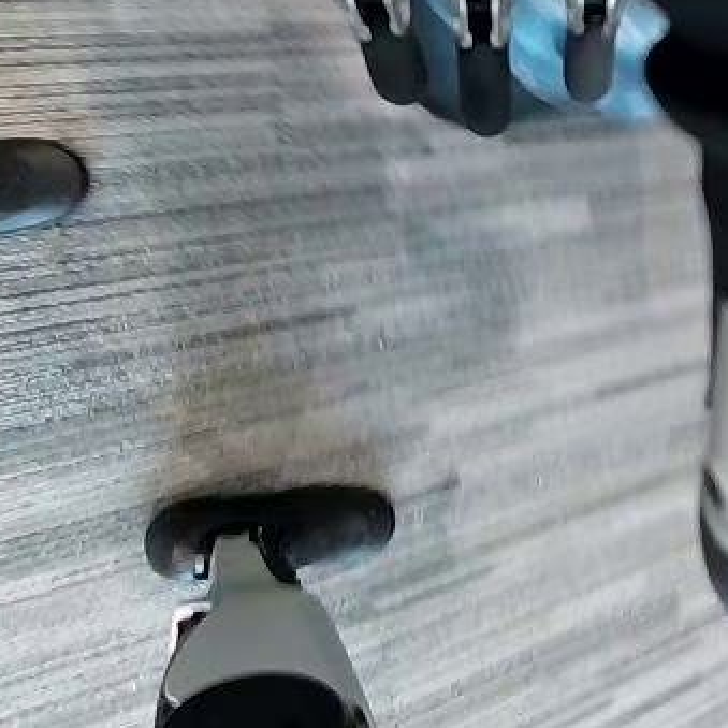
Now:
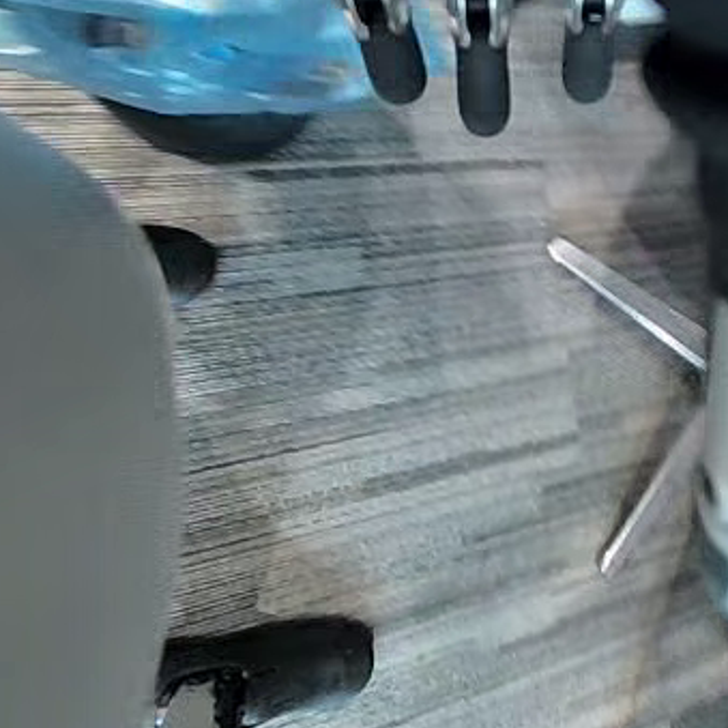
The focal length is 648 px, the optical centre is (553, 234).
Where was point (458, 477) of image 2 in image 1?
[668, 380]
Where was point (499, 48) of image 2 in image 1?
on the gripper
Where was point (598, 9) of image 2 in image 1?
on the gripper
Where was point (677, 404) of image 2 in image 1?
out of view
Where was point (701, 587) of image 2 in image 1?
out of view
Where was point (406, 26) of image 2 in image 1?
on the gripper
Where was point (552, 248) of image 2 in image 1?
out of view
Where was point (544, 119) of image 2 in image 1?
hidden
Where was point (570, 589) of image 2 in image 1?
out of view
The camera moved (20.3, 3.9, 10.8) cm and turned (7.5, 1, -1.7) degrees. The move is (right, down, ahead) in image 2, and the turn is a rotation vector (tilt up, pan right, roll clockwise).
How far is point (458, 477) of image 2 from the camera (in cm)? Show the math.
Match in image 1: (668, 380)
Lens distortion: small
With the camera's turn undone = (668, 380) rotated by (-7.5, -1, 1.7) degrees = (655, 475)
Disparity in x = 655 - 458 = 197 px
Pixels from centre = 655 - 553 = 102 px
Depth = (focal length * move right - pixels from centre * move ahead) / disparity = (648 * 20.3 - 102 * 10.8) / 197 = (13154.4 - 1101.6) / 197 = 12052.8 / 197 = 61.2 cm
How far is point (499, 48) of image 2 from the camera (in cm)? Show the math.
Match in image 1: it moves with the camera, so can't triangulate
Depth by eye ~ 15.1 cm
